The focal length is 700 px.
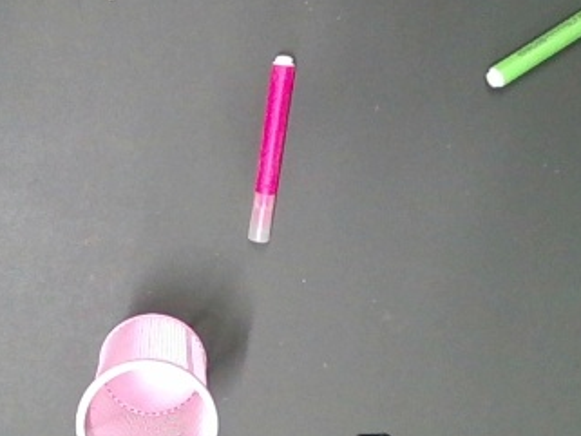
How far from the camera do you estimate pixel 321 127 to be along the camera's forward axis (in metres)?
0.515

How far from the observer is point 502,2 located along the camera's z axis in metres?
0.518

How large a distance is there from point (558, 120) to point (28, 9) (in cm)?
39.0

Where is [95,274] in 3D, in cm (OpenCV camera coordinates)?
(-14.6, 4.2, 51.0)

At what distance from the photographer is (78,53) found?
47.7 cm

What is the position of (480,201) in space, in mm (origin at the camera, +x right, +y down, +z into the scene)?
(139, -12, 546)

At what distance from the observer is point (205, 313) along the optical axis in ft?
1.739

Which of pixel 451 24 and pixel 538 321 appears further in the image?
pixel 538 321

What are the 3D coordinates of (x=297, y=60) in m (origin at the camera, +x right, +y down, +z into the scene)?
(0.004, -0.112, 0.503)

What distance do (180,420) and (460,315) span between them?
230 mm

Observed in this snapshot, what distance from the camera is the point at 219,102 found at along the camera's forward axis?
500 millimetres

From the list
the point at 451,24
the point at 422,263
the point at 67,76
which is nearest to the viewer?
the point at 67,76

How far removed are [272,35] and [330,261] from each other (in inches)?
6.76

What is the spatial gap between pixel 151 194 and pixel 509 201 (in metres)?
0.267

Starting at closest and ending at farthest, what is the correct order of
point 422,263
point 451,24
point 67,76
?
1. point 67,76
2. point 451,24
3. point 422,263

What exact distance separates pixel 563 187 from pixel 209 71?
0.279m

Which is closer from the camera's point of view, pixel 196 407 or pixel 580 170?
pixel 196 407

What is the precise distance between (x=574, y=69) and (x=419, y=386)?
0.866 feet

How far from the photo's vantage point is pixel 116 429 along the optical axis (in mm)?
492

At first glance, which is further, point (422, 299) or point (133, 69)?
point (422, 299)

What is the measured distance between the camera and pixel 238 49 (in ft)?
1.622

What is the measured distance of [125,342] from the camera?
473mm

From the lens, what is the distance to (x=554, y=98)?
53.8cm
